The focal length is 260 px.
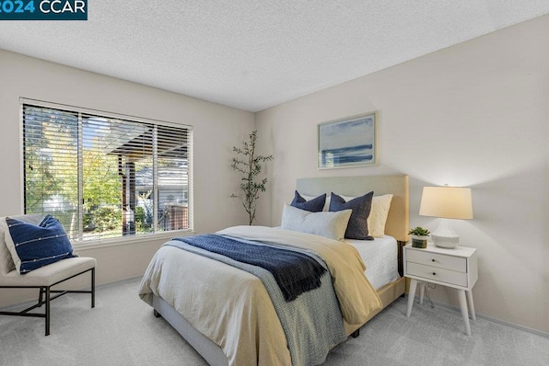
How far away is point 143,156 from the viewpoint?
11.7ft

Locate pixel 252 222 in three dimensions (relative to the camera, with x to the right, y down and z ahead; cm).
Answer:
(-40, 72, 480)

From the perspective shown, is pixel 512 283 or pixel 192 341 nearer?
pixel 192 341

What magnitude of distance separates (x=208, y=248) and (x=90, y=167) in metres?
2.09

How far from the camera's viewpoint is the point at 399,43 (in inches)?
102

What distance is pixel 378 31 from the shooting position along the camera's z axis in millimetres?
2389

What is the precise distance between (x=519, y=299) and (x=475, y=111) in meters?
1.68

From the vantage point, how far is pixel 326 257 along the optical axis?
191 cm

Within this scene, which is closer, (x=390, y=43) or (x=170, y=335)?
(x=170, y=335)

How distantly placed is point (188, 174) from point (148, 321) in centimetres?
220

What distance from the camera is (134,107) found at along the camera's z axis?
343 cm

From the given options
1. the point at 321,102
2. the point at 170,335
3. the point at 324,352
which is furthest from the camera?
the point at 321,102

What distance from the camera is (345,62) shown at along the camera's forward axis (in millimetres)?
2960

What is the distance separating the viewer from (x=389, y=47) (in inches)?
104

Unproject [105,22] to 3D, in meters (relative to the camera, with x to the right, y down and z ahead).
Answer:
(-1.41, -1.34, 2.18)

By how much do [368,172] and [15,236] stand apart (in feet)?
11.8

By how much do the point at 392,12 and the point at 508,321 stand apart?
2781mm

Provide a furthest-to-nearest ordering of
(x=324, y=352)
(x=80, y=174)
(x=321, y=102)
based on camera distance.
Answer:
1. (x=321, y=102)
2. (x=80, y=174)
3. (x=324, y=352)

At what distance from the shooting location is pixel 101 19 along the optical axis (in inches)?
84.4

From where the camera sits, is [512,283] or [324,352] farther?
[512,283]

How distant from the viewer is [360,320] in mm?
1831

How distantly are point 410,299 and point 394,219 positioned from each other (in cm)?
82

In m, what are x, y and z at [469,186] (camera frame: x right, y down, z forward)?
(1.84, 0.03, 2.55)
